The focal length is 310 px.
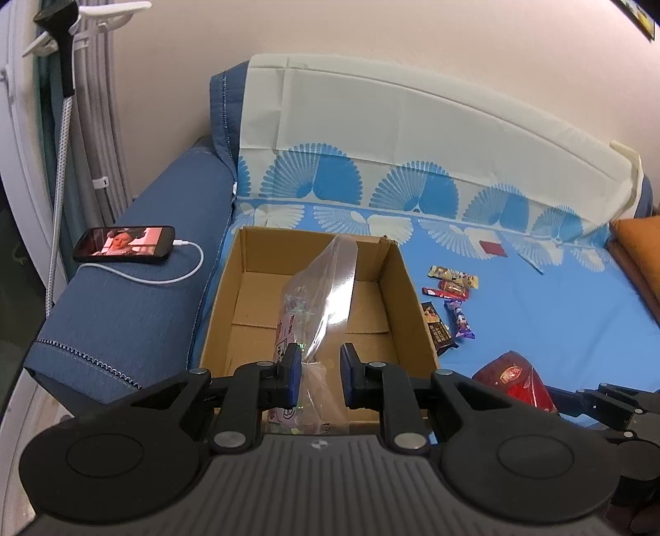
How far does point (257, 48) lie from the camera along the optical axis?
711 mm

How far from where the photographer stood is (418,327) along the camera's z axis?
416 millimetres

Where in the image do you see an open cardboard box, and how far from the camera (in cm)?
(396, 289), 51.6 cm

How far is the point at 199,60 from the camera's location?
0.715 metres

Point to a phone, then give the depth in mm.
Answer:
[124,243], 380 mm

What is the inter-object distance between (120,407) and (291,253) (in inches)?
19.97

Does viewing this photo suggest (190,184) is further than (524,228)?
No

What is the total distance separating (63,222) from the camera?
653 millimetres

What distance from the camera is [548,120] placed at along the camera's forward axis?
0.705 m

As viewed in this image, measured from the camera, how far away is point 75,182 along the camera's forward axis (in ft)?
2.070

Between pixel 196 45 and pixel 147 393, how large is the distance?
39.81 inches

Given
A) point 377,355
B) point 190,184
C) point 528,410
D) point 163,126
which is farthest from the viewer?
point 163,126

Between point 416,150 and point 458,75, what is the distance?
1.155 ft

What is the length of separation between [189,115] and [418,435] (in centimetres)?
105.6

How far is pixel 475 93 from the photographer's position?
0.676 metres

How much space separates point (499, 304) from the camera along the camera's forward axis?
632 mm

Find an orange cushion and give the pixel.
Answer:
(635, 248)

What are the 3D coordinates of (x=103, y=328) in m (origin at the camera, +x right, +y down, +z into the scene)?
(-0.257, 0.062, 0.289)

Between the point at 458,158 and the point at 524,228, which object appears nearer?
the point at 458,158

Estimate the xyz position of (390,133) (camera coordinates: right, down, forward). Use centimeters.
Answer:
(17.6, -37.3, 73.2)
